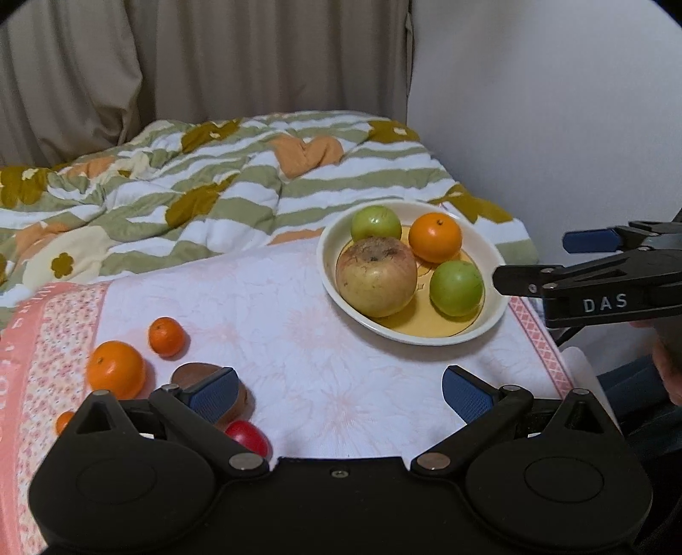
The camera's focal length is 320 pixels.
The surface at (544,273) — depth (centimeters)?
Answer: 14.7cm.
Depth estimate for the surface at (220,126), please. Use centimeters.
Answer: 103.7cm.
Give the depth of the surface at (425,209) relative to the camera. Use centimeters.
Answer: 36.9cm.
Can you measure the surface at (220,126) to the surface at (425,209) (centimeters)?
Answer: 103.1cm.
